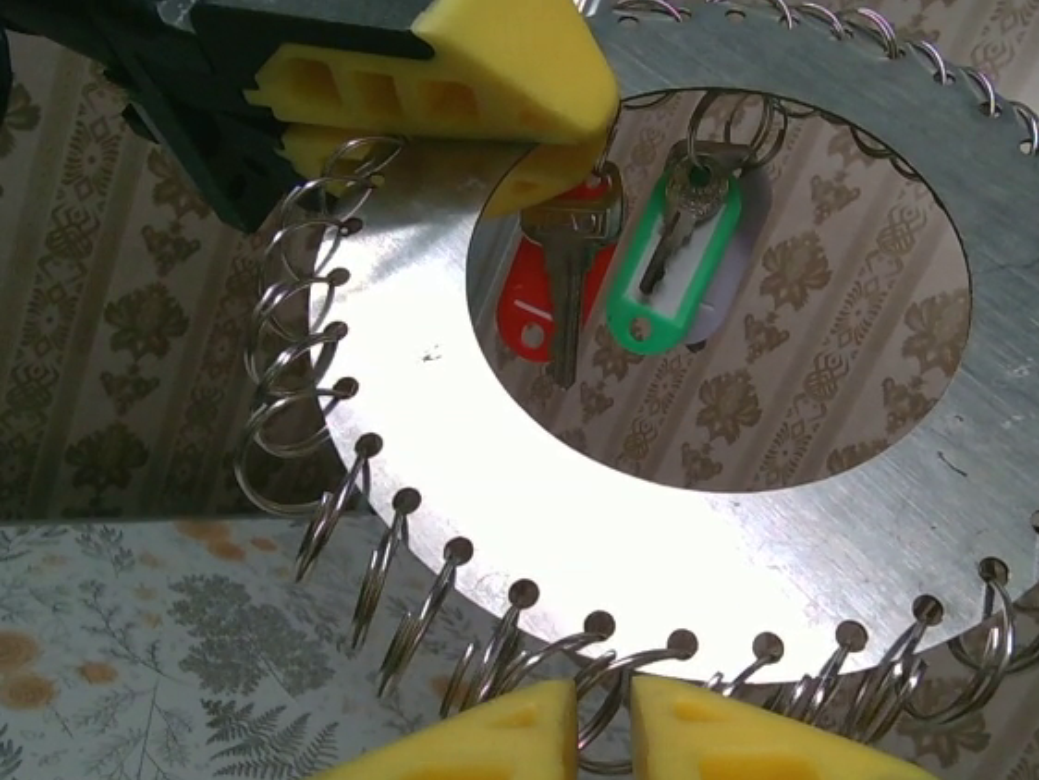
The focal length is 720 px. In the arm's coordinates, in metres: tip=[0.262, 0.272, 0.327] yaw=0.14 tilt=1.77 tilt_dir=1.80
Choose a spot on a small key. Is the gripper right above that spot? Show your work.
Small key: pixel (696, 187)
Spot straight below the gripper: (606, 710)
Error right in the image ≈ -0.010 m (measured in the arm's xy plane; from this camera angle, the point appears right of the landing spot)
Error up in the image ≈ 0.081 m
Image right, in the arm's axes = (cos(yaw), sin(yaw)) = (cos(0.14), sin(0.14)) = (0.990, 0.140)
Image up, in the arm's axes = (-sin(yaw), cos(yaw)) = (-0.140, 0.990)
Move = error right × image right + error up × image up = -0.010 × (0.990, 0.140) + 0.081 × (-0.140, 0.990) = (-0.021, 0.079) m
Goal = tip + move = (0.262, 0.272) + (-0.021, 0.079) = (0.241, 0.351) m
Distance to move = √((-0.021)² + 0.079²) = 0.082 m
Lined up (within 0.02 m)? 0.082 ≥ 0.02, so no
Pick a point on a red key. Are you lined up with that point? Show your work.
Red key: pixel (524, 305)
Spot straight below the gripper: (606, 710)
Error right in the image ≈ -0.036 m
Error up in the image ≈ 0.089 m
Image right, in the arm's axes = (cos(yaw), sin(yaw)) = (cos(0.14), sin(0.14)) = (0.990, 0.140)
Image up, in the arm's axes = (-sin(yaw), cos(yaw)) = (-0.140, 0.990)
Move = error right × image right + error up × image up = -0.036 × (0.990, 0.140) + 0.089 × (-0.140, 0.990) = (-0.048, 0.083) m
Goal = tip + move = (0.262, 0.272) + (-0.048, 0.083) = (0.214, 0.355) m
Distance to move = √((-0.048)² + 0.083²) = 0.096 m
Lined up (within 0.02 m)? 0.096 ≥ 0.02, so no
